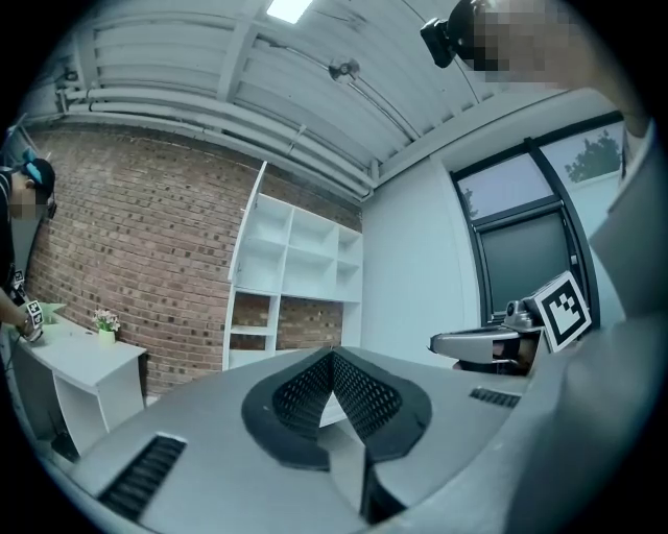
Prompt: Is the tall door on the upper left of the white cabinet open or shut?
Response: Open

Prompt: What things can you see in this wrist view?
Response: A gripper, a brick wall, white shelving, a white desk with a potted flower, a dark-framed window, black-and-white square markers and two people.

Prompt: Less than 700 millimetres from the camera: is that where the surface at (211, 200) is? Reply YES or NO.
Response: NO

Prompt: i need the depth for the door near (247, 214)
Response: 642 millimetres from the camera.

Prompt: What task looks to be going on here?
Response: People seem to be using hand-held grippers with markers on them, with one working at the desk, but the exact task isn't clear.

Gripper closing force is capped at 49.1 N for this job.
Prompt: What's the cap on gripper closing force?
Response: The gripper closing force is capped at 49.1 N.

Prompt: Give me the range from the camera to the surface at (360, 128).
Response: 1308 millimetres, roughly.

